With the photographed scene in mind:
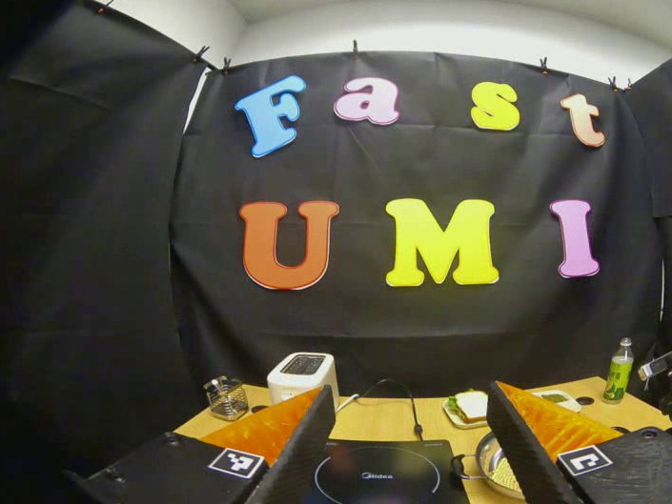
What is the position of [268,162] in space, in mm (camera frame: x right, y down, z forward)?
(-243, -339, 984)

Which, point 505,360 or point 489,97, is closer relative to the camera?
point 505,360

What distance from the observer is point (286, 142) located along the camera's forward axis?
991 mm

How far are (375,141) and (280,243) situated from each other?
0.48 m

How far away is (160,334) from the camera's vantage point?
0.82 m

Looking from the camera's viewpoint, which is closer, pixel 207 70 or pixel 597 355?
pixel 597 355

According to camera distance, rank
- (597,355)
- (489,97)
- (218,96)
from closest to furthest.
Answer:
(597,355) < (489,97) < (218,96)

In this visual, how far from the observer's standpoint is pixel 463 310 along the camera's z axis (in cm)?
83.4

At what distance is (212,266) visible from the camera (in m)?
0.94

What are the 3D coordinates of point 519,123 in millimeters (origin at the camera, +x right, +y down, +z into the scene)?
(637, -555, 878)

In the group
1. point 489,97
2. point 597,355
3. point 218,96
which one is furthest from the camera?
point 218,96

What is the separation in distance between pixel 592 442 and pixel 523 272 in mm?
896

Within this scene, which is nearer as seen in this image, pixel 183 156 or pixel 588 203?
pixel 588 203

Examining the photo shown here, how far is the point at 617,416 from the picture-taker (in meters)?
0.38

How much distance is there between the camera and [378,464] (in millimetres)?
408

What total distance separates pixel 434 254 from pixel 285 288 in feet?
1.53

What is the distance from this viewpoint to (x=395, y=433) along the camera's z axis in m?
0.58

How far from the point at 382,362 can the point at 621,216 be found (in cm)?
104.2

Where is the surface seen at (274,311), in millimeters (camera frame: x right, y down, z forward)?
(-194, 201, 914)

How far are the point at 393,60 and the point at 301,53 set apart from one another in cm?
42.9

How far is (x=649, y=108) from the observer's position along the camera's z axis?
2.074ft

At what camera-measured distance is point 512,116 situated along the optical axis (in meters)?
0.88

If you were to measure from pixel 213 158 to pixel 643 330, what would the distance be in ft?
5.69
